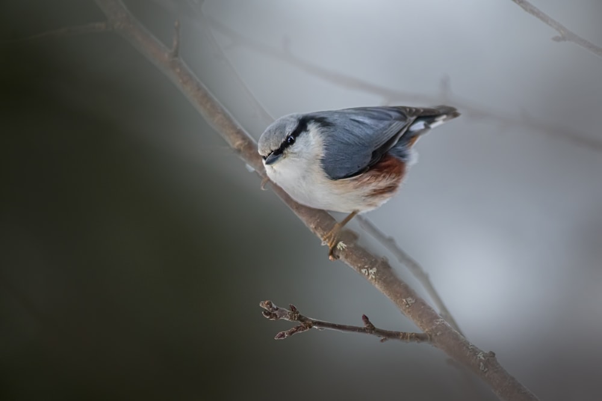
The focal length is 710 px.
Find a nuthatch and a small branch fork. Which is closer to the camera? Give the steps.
Nuthatch: pixel (346, 156), depth ~ 46.9 cm
Small branch fork: pixel (329, 326), depth ~ 36.7 cm
Comparison: 36.7 < 46.9
Answer: small branch fork
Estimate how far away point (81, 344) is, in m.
0.50
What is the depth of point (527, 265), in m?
0.57
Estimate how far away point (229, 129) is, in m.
0.50
